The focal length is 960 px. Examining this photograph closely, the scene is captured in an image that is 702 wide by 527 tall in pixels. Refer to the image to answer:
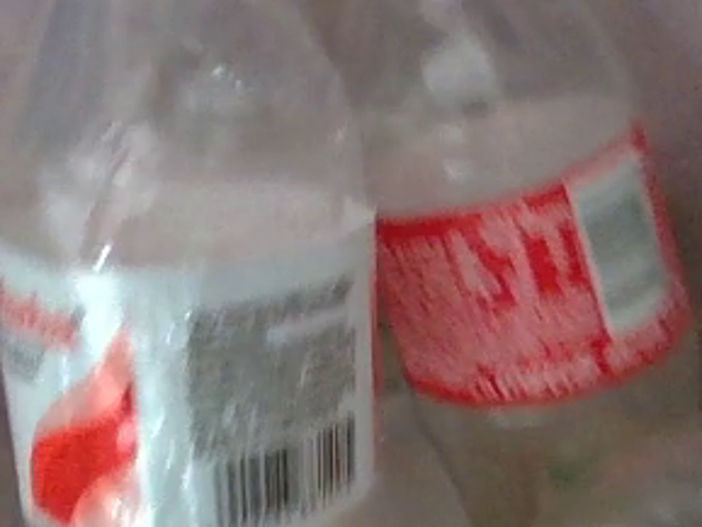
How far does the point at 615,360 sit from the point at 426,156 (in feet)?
0.179

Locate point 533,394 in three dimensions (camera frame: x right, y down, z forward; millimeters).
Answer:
(35, 26, 198)

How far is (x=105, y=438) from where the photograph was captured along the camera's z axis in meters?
0.146

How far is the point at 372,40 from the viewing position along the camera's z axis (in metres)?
0.200

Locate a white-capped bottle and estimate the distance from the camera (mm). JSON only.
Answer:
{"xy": [178, 387], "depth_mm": 145}

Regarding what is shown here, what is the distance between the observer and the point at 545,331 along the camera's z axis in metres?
0.193

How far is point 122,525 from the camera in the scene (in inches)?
5.83

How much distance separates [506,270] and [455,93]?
36 mm

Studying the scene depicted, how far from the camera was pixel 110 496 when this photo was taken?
14.8cm

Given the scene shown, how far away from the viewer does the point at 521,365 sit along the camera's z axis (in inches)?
7.71

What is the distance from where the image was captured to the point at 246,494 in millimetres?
151

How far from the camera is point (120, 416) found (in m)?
0.145

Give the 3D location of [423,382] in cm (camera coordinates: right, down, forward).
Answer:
(1.5, 2.6, 21.2)

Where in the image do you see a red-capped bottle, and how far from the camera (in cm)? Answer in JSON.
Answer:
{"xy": [518, 253], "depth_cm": 18.8}

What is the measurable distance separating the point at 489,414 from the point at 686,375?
4.2 centimetres
